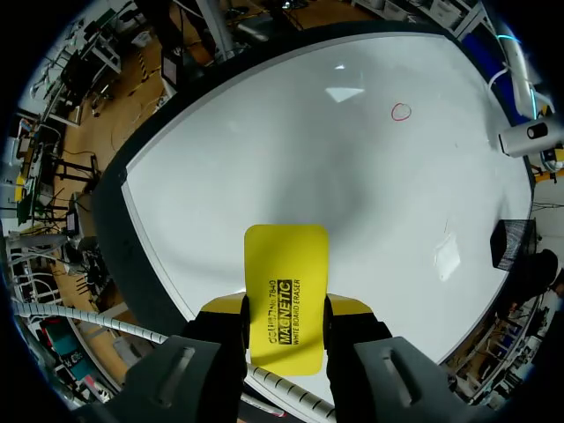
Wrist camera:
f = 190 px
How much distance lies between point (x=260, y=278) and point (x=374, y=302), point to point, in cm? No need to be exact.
16 cm
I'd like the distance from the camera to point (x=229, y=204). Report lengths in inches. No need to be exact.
7 in
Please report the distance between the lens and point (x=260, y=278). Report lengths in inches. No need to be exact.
4 in
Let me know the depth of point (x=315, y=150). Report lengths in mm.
184 mm
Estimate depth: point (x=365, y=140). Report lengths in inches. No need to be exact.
7 in
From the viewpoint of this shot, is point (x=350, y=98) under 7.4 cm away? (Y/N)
N
